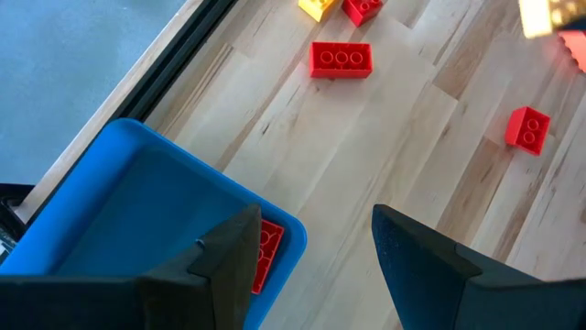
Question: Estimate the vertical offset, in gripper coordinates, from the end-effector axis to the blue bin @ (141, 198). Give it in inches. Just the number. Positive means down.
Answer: +2.9

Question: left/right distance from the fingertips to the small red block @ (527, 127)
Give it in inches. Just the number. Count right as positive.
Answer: +9.8

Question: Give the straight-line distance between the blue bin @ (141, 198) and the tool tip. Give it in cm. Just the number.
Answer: 24.6

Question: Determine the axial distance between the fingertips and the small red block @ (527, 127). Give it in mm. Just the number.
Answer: 226

